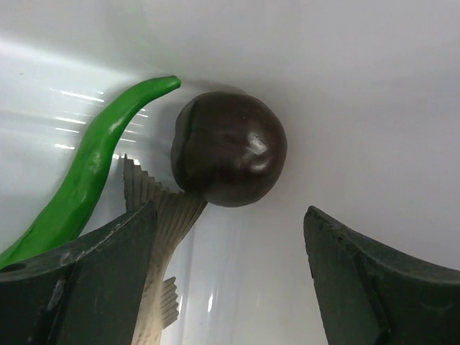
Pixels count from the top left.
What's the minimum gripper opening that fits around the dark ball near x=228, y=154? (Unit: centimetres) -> roughly 5.7 centimetres
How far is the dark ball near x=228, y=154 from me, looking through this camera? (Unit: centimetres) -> Around 14.6 centimetres.
